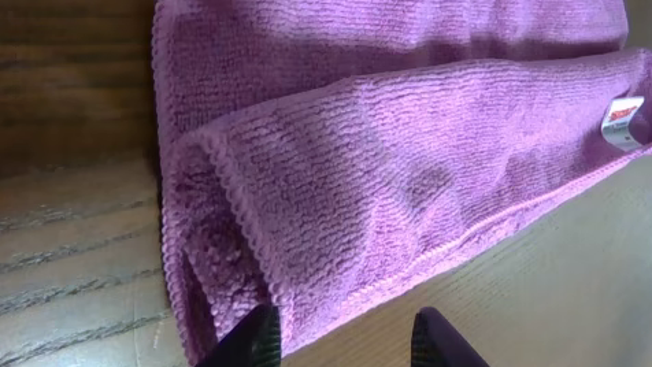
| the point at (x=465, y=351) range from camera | 7.2 cm. |
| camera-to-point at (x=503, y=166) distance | 19.7 cm. |
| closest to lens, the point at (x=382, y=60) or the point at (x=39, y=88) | The point at (x=39, y=88). |
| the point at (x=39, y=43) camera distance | 10.1 cm. |
